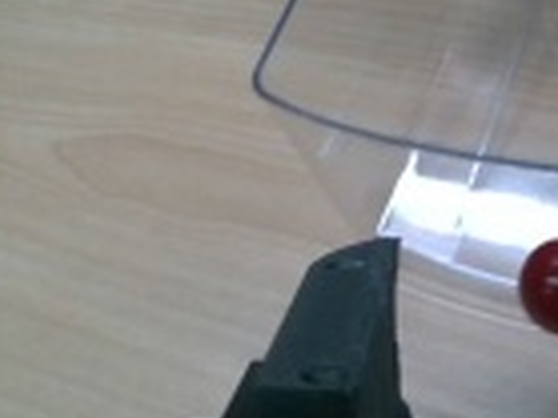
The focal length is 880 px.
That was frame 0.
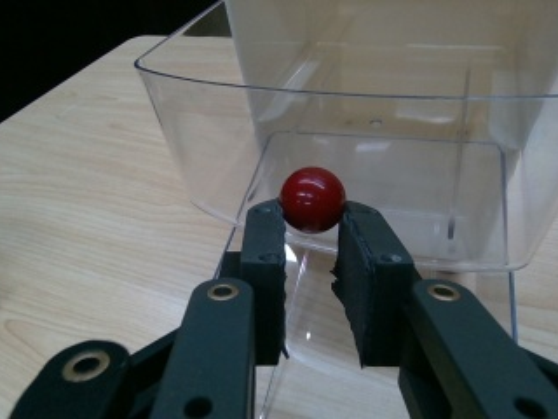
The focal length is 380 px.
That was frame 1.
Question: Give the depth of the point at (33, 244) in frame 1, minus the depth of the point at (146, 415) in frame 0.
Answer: 0.105 m

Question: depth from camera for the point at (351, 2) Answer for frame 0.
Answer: 0.223 m

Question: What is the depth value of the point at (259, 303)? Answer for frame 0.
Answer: 0.212 m

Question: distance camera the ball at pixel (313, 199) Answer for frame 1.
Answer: 0.103 m

